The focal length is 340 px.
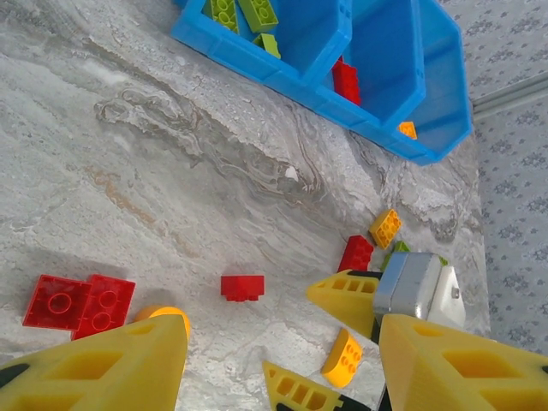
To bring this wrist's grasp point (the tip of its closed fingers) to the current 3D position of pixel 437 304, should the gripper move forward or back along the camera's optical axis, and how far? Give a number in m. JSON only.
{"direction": "forward", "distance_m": 0.062}

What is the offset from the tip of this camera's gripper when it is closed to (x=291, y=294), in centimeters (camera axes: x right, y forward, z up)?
(1.4, 29.8, -6.8)

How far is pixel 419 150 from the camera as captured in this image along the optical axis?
527mm

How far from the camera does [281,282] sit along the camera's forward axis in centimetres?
38.5

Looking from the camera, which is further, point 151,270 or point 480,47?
point 480,47

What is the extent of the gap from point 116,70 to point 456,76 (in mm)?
525

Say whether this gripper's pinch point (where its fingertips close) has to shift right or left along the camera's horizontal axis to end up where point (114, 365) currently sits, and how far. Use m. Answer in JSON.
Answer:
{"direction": "left", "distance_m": 0.033}

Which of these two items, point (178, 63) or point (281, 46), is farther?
point (281, 46)

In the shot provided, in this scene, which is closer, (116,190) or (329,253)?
(116,190)

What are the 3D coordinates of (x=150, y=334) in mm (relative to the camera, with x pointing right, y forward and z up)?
(-29, 76, -29)

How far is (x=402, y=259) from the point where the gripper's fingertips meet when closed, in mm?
106

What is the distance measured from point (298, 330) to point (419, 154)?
34.1 cm

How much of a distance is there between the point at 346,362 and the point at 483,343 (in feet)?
1.200

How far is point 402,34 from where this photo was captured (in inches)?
18.66

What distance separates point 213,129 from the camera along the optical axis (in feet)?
1.190

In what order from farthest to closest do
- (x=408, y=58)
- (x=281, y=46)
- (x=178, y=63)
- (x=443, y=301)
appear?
(x=408, y=58) > (x=281, y=46) > (x=178, y=63) > (x=443, y=301)

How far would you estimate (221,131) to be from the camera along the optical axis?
36.9 centimetres

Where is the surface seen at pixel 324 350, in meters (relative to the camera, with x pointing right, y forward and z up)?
(0.056, 0.406, -0.175)

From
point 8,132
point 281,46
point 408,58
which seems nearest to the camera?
point 8,132

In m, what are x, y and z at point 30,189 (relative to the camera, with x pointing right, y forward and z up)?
(-0.188, 0.252, 0.012)

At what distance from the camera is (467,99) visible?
1.784ft

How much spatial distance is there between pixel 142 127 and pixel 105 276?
0.138 m

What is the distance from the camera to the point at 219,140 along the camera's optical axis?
0.365 metres

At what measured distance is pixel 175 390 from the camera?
87mm

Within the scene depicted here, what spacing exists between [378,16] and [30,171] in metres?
0.511

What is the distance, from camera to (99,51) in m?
0.301

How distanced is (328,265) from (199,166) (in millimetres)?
209
